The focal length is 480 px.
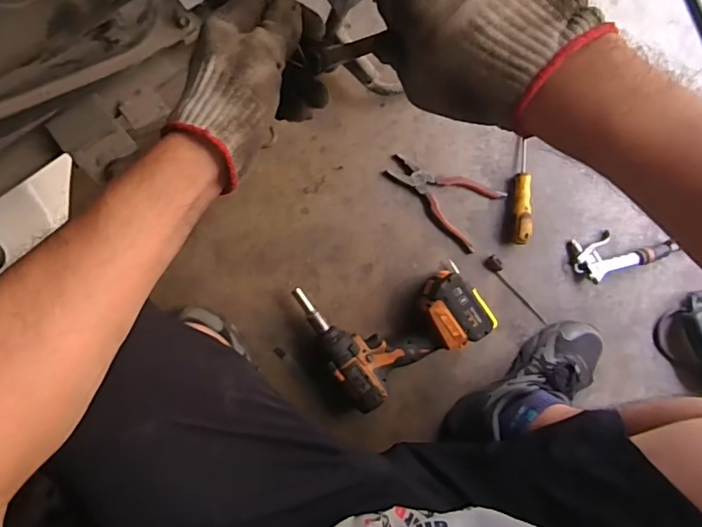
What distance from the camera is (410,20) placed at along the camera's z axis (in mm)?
256

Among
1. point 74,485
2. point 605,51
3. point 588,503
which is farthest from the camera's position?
point 588,503

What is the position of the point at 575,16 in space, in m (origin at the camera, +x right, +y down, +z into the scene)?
(0.111, -0.122, 0.238)

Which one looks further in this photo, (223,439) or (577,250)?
(577,250)

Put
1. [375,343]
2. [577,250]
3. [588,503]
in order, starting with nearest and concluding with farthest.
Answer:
[588,503] < [375,343] < [577,250]

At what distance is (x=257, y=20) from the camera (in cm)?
32.2

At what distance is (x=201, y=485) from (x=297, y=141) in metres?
0.530

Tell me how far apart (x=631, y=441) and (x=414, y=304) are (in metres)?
0.386

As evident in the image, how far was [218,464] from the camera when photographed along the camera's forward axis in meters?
0.376

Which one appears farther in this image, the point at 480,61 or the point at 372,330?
the point at 372,330

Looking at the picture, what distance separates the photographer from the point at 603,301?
2.827ft

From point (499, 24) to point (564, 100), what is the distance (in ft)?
0.163

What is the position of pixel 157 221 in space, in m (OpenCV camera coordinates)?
(-0.113, -0.024, 0.280)

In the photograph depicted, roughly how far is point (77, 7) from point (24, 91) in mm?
84

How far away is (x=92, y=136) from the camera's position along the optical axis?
0.516 meters

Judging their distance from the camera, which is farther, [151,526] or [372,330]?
[372,330]

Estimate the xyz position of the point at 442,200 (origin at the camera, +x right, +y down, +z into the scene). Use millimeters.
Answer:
(149, -104, 789)

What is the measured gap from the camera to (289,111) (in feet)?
1.120

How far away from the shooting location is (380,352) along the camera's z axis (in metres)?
0.734

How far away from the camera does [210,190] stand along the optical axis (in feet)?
1.012

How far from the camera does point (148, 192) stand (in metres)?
0.278

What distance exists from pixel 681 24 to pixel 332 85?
663 mm

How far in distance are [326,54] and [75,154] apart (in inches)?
13.02
